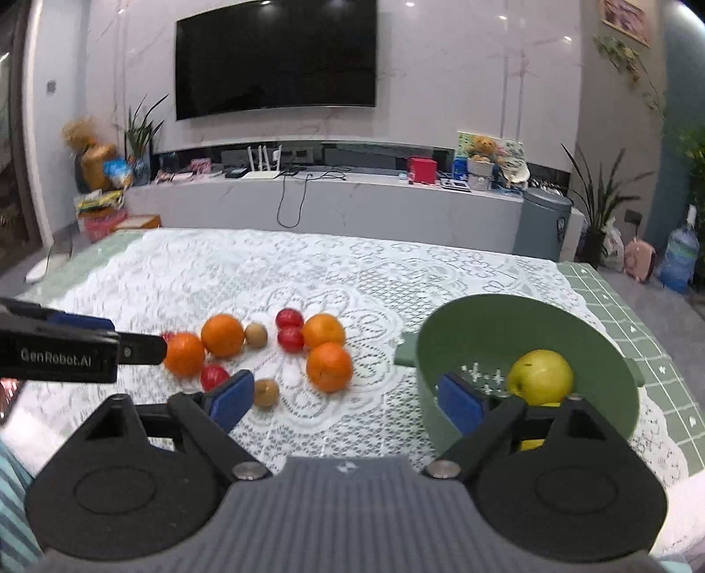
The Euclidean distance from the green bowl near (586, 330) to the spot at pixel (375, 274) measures 31.5 cm.
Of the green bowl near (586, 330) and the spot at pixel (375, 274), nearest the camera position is the green bowl near (586, 330).
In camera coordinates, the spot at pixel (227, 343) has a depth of 31.5 cm.
